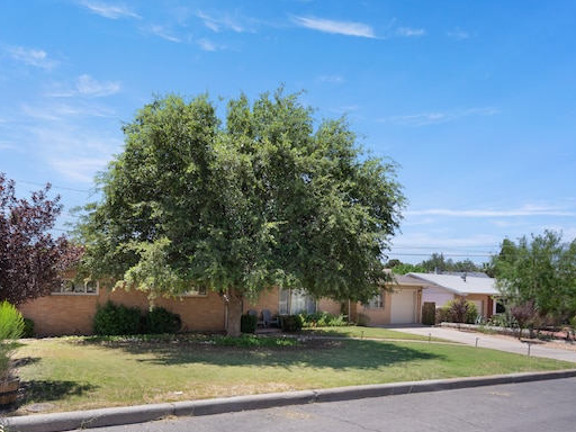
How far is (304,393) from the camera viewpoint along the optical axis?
8.41 metres

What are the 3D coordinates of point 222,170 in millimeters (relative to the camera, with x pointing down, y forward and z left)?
(-1219, 13788, 1759)

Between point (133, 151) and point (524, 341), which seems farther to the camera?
point (524, 341)

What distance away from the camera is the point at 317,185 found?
48.8 feet

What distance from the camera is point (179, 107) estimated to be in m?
14.2

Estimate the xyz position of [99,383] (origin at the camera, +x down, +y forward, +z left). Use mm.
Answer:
(2690, 8336, 3037)

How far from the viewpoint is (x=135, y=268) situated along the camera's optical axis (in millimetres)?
13002

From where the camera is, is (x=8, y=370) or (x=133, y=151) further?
(x=133, y=151)

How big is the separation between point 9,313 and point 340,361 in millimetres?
7730

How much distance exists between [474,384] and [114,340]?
1010 centimetres

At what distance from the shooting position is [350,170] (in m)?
16.6

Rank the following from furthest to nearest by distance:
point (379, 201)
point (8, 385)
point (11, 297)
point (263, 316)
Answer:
point (263, 316), point (379, 201), point (11, 297), point (8, 385)

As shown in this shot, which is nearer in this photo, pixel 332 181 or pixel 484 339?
pixel 332 181

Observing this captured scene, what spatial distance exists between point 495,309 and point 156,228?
113 ft

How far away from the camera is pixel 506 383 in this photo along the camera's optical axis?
38.2ft

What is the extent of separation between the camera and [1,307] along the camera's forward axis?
23.0ft

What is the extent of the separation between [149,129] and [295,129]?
14.0 ft

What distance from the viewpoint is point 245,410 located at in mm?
7711

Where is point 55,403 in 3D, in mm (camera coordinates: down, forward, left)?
(2503, 6916, 3107)

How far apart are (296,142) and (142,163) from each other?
4.54 metres

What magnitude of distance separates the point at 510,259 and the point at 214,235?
22402 mm

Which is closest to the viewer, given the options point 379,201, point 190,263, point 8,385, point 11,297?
point 8,385

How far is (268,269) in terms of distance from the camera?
13.7 metres
